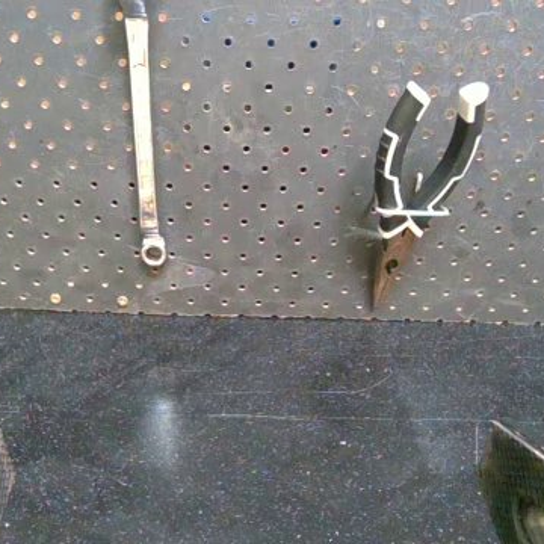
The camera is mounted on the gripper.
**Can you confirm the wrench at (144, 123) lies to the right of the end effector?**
No.

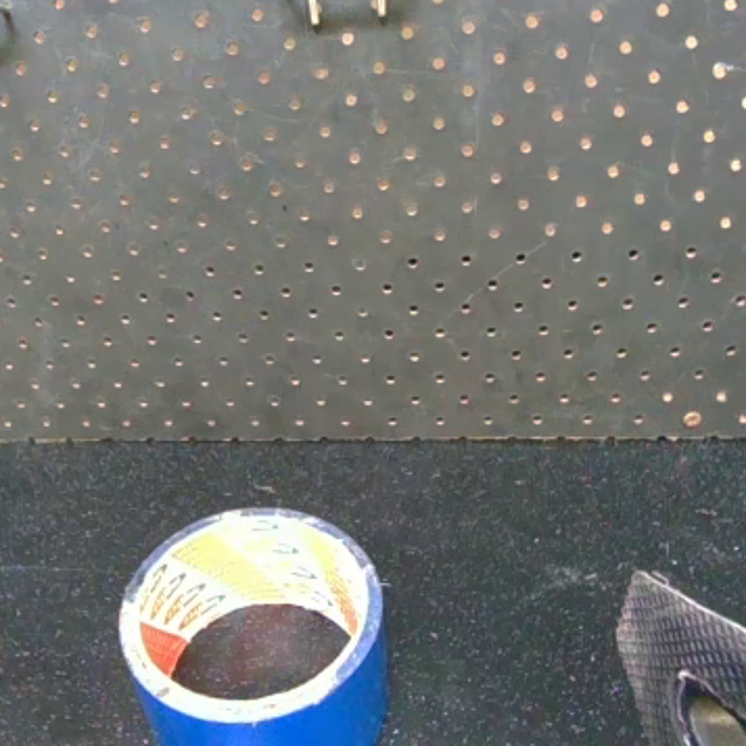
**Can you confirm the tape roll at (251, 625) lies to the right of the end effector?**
No.

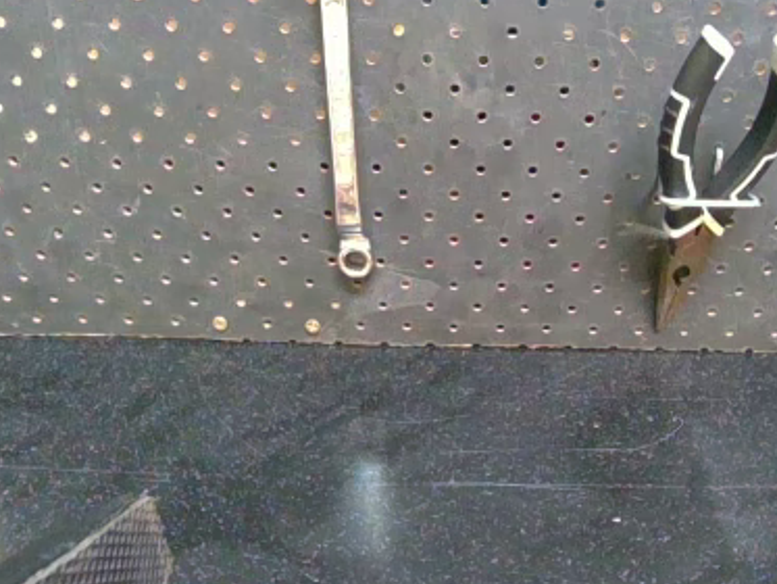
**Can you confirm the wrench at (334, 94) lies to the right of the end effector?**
No.

